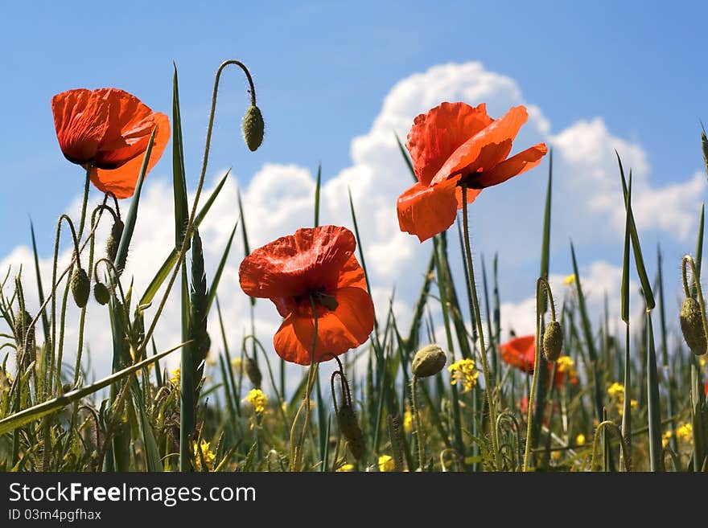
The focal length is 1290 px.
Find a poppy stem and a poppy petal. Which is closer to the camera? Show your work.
Poppy stem: at (479, 323), depth ≈ 53.6 cm
Poppy petal: at (298, 263), depth ≈ 59.1 cm
Comparison: 53.6 < 59.1
Closer to the camera: poppy stem
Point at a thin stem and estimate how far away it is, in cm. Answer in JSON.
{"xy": [196, 194], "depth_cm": 50.8}
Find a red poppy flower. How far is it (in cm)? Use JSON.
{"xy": [458, 161], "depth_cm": 56.5}
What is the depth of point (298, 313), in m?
0.604
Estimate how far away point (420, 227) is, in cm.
56.7
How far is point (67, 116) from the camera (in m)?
0.627
